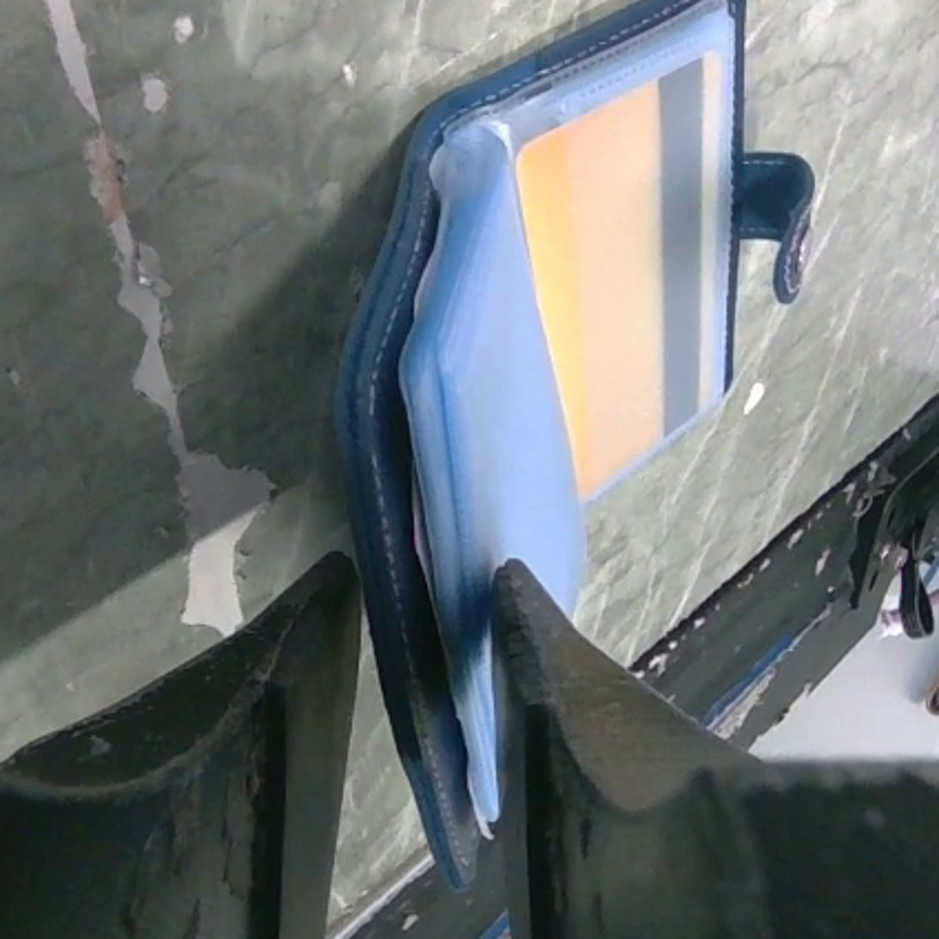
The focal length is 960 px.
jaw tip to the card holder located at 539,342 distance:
46 millimeters
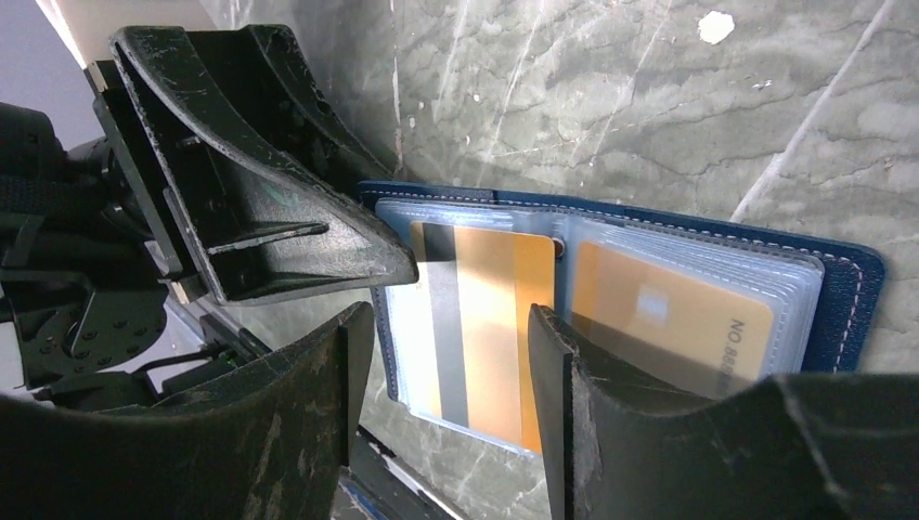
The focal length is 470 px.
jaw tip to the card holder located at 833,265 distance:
99 millimeters
